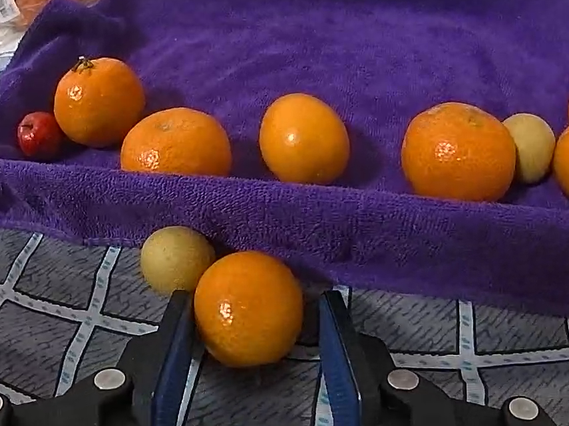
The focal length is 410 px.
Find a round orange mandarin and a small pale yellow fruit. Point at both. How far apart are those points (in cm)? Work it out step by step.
Round orange mandarin: at (249, 308), depth ≈ 10.2 cm
Small pale yellow fruit: at (174, 258), depth ≈ 12.0 cm
Gap in the image plane ≈ 2.5 cm
Depth gap = 12.0 - 10.2 = 1.8 cm
Total distance = √(gap in the image plane² + depth gap²) = √(2.5² + 1.8²) = 3.1 cm
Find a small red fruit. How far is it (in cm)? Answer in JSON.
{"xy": [39, 135], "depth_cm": 17.2}
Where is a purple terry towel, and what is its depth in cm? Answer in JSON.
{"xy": [315, 44], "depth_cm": 22.2}
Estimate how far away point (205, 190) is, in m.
0.118
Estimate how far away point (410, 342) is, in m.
0.115
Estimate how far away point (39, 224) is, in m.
0.154
